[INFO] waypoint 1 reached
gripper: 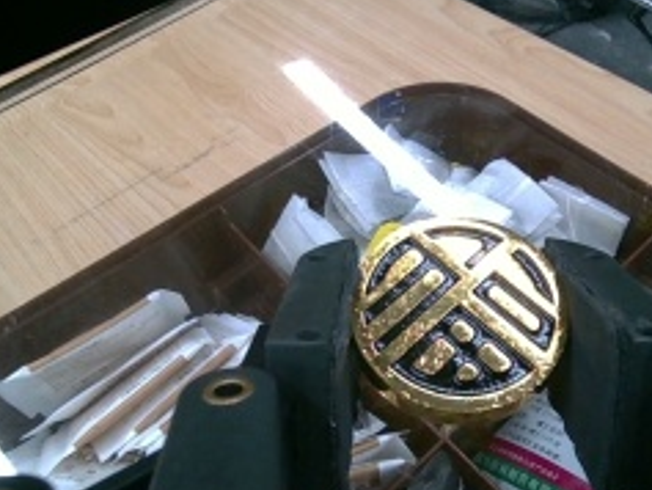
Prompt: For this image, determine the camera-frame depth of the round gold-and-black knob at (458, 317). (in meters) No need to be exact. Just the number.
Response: 0.09

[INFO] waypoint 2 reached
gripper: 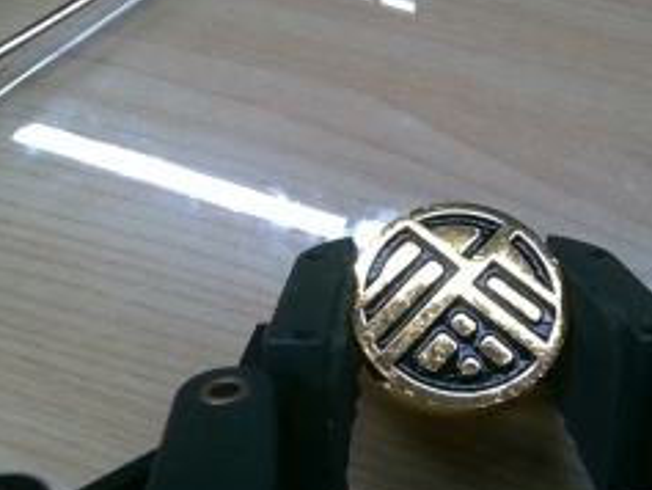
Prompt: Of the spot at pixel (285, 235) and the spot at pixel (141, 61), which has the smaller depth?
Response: spot at pixel (285, 235)

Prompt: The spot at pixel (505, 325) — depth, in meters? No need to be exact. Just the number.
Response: 0.08

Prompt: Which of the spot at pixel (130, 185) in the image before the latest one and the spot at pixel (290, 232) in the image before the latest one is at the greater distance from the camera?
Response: spot at pixel (130, 185) in the image before the latest one

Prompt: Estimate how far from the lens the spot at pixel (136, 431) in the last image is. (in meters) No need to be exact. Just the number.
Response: 0.12

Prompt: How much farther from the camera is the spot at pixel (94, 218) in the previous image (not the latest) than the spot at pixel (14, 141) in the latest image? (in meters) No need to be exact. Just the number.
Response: 0.17

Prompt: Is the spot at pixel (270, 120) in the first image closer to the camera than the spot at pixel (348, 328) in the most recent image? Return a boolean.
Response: False

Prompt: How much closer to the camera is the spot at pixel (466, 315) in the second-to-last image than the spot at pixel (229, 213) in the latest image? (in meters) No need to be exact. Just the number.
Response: 0.05

